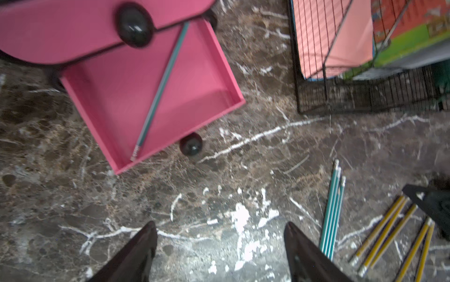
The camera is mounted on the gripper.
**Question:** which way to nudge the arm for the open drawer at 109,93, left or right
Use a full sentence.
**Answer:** The side of the gripper that the open drawer at 109,93 is on is the left.

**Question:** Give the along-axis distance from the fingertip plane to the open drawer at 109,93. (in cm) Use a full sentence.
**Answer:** Projected onto the approach axis, the distance from the fingertips to the open drawer at 109,93 comes to 14.1 cm.

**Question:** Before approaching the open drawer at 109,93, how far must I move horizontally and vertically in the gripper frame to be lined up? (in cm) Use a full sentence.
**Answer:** The in-plane displacement from the gripper axis to the open drawer at 109,93 amounts to 13.8 cm to the left and 4.9 cm up.

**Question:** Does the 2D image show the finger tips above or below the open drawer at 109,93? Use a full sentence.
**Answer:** The finger tips appear below the open drawer at 109,93 in the 2D image.

